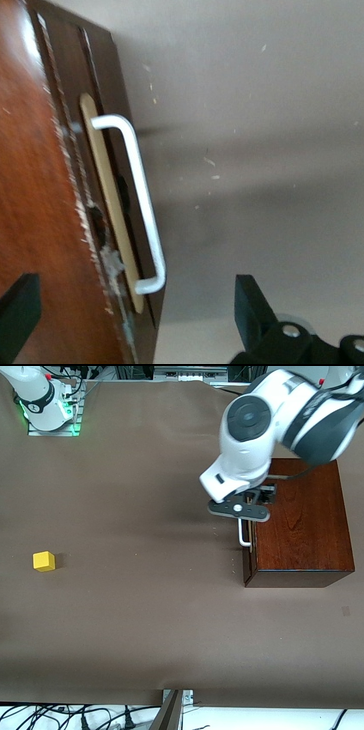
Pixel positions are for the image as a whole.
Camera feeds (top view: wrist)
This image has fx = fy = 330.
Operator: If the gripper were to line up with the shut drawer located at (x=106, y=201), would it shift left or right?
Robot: left
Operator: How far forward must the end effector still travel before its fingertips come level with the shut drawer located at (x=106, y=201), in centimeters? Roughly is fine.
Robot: roughly 11 cm
